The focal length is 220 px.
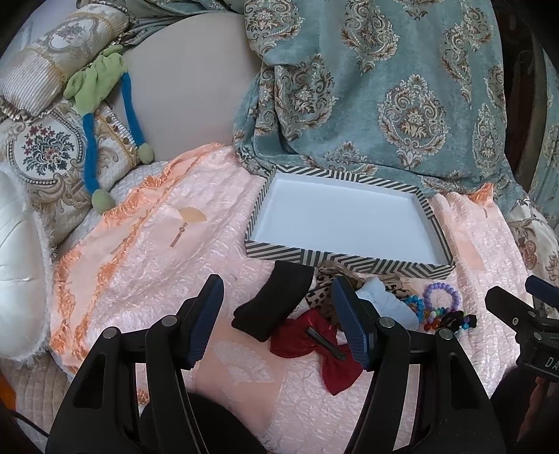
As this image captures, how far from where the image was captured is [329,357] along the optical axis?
0.615 feet

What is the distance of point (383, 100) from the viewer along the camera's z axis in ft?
1.379

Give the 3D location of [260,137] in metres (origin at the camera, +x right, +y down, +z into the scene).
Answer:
(-0.038, -0.221, 0.485)

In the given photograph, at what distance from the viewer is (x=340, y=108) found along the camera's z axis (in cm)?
44.8

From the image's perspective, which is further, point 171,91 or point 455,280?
point 171,91

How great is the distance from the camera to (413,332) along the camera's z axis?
0.068 meters

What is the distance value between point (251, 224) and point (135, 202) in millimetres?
293

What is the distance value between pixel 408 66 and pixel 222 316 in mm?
686

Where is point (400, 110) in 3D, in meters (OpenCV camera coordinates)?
(0.314, -0.299, 0.419)

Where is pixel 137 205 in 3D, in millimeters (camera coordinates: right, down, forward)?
(-306, -52, 403)

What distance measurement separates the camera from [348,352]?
7.45 inches

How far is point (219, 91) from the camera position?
51.0 cm

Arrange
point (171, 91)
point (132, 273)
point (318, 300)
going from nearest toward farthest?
point (318, 300) → point (132, 273) → point (171, 91)

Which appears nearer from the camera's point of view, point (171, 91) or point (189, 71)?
point (189, 71)

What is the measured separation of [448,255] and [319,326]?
247 millimetres

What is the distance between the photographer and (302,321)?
0.714 ft

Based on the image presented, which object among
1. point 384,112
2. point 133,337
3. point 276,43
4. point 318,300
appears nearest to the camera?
point 133,337

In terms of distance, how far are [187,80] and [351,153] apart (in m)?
0.523

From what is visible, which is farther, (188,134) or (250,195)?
(188,134)

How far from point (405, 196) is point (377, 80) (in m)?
0.302

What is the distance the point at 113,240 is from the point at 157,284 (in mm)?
192

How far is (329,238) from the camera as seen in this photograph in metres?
0.336

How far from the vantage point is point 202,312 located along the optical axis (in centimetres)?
8.3
